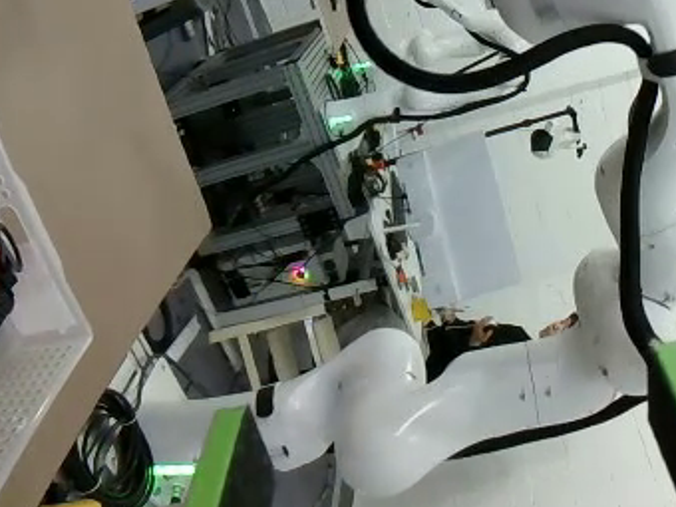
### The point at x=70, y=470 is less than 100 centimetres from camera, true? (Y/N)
Y

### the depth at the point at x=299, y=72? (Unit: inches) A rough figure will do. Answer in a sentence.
The estimated depth of the point at x=299, y=72 from the camera is 97 inches.

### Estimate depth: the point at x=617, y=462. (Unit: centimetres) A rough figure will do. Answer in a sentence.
From the lens, the point at x=617, y=462 is about 306 centimetres away.

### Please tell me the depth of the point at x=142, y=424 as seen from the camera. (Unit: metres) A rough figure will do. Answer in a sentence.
The camera sees the point at x=142, y=424 at a depth of 0.94 metres.

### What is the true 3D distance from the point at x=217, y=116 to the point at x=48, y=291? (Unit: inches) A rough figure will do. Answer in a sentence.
The 3D distance between the point at x=217, y=116 and the point at x=48, y=291 comes to 90 inches.

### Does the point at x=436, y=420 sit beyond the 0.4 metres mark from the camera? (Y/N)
Y

